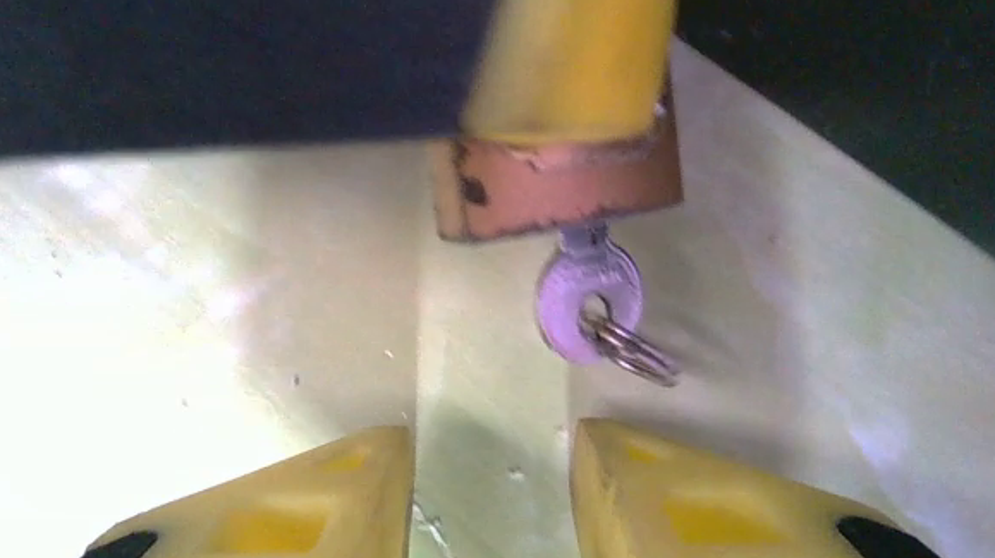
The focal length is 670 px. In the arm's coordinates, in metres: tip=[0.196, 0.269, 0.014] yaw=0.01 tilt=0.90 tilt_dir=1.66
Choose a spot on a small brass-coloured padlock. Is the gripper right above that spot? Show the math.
Small brass-coloured padlock: at (555, 191)
Where the gripper would land: (498, 458)
Error right in the image ~ 0.011 m
Error up in the image ~ 0.023 m
Image right, in the arm's axes = (cos(yaw), sin(yaw)) = (cos(0.01), sin(0.01)) = (1.000, 0.010)
Image up, in the arm's axes = (-sin(yaw), cos(yaw)) = (-0.010, 1.000)
Move = error right * image right + error up * image up = 0.011 * (1.000, 0.010) + 0.023 * (-0.010, 1.000) = (0.011, 0.023) m
New position = tip + move = (0.196, 0.269) + (0.011, 0.023) = (0.207, 0.292) m
Distance to move = sqrt(0.011**2 + 0.023**2) = 0.025 m
Lined up (within 0.02 m)? 0.025 >= 0.02, so no
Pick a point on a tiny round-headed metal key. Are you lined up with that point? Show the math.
Tiny round-headed metal key: at (585, 292)
Where the gripper would land: (498, 458)
Error right in the image ~ 0.014 m
Error up in the image ~ 0.021 m
Image right, in the arm's axes = (cos(yaw), sin(yaw)) = (cos(0.01), sin(0.01)) = (1.000, 0.010)
Image up, in the arm's axes = (-sin(yaw), cos(yaw)) = (-0.010, 1.000)
Move = error right * image right + error up * image up = 0.014 * (1.000, 0.010) + 0.021 * (-0.010, 1.000) = (0.014, 0.021) m
New position = tip + move = (0.196, 0.269) + (0.014, 0.021) = (0.210, 0.290) m
Distance to move = sqrt(0.014**2 + 0.021**2) = 0.025 m
Lined up (within 0.02 m)? 0.025 >= 0.02, so no
